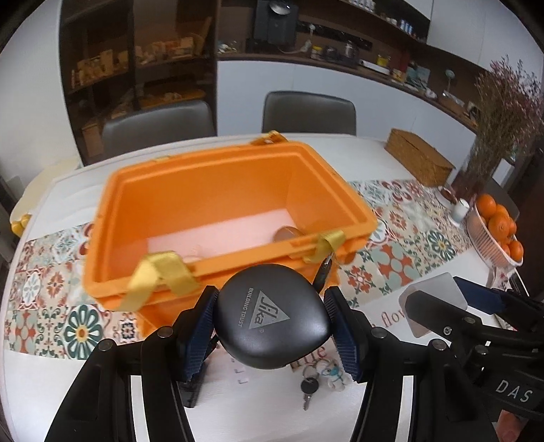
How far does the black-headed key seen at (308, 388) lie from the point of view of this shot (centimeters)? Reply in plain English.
From the viewpoint of this photo, the black-headed key seen at (308, 388) is 20.4 cm away.
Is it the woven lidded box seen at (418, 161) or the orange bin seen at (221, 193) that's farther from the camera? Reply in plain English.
Depth comparison of the woven lidded box seen at (418, 161) and the orange bin seen at (221, 193): the farther is the woven lidded box.
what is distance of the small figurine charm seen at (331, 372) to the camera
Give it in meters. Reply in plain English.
The z-distance from the camera to the small figurine charm seen at (331, 372) is 0.205 m.
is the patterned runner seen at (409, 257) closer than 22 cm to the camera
No
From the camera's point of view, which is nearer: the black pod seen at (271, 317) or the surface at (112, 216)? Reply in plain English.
Depth-wise, of the black pod seen at (271, 317) and the surface at (112, 216), the nearer is the black pod seen at (271, 317).
